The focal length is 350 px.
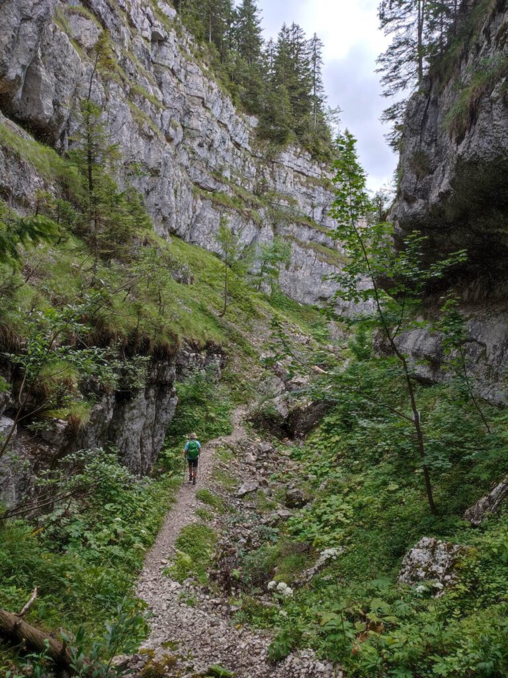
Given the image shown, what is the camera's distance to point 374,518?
736 cm

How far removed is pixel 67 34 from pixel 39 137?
23.6ft

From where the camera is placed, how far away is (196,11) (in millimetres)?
40438

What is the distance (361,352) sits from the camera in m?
16.5

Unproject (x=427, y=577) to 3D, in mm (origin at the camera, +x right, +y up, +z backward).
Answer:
(2468, -3390, -4969)

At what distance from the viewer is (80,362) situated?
5.12 meters

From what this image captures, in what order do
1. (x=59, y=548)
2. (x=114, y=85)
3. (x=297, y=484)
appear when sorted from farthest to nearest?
(x=114, y=85)
(x=297, y=484)
(x=59, y=548)

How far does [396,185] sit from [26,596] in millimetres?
15595

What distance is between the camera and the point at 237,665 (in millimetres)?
4801

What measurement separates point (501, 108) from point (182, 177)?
26.5 m

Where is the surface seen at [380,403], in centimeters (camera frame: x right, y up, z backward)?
(227, -116, -626)

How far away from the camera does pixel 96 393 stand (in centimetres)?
841

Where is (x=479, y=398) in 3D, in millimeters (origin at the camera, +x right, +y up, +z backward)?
(5377, -1425, -8320)

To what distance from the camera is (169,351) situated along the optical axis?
38.2ft

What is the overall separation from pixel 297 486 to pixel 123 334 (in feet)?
22.4

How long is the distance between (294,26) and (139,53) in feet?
124

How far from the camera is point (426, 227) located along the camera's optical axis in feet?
35.6

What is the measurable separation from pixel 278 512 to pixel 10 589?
20.9 ft

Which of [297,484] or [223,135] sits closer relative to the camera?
[297,484]

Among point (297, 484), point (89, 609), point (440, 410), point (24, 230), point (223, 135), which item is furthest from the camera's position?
point (223, 135)

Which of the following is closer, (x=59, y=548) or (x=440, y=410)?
(x=59, y=548)

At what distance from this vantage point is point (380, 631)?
4.40m
